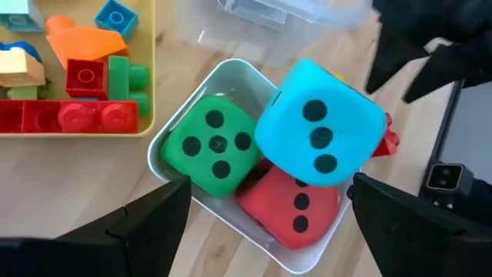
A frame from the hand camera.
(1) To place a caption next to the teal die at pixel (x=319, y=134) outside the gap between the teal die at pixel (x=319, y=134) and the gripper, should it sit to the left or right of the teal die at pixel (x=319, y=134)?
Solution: right
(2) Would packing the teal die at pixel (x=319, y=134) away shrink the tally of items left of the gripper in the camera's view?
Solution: no
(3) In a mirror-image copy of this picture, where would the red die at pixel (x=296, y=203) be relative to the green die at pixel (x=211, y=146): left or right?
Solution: left
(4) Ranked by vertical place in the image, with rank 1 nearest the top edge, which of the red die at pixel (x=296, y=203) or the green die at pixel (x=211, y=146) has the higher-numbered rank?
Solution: the red die
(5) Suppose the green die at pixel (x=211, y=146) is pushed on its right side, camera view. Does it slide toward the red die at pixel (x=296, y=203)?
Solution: no
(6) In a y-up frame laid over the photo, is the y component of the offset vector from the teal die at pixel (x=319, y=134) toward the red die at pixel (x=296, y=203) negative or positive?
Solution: negative
